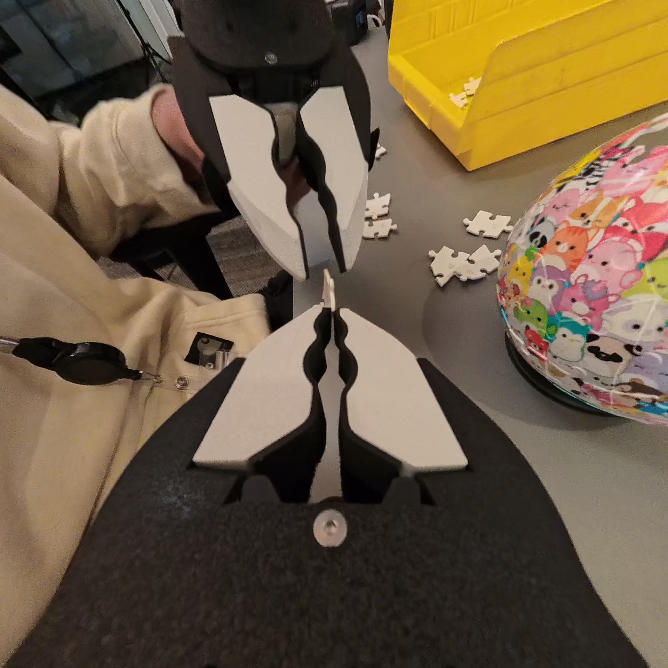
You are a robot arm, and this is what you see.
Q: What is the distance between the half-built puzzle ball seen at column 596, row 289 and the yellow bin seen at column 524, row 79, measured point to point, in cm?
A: about 23.0 cm
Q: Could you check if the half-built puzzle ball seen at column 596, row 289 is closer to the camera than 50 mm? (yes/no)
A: no
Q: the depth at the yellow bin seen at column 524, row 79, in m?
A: about 0.221 m
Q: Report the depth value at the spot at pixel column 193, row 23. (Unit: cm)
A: about 12.8 cm
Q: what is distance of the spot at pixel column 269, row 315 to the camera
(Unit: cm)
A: about 26.5 cm
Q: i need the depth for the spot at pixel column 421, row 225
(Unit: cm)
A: about 26.8 cm
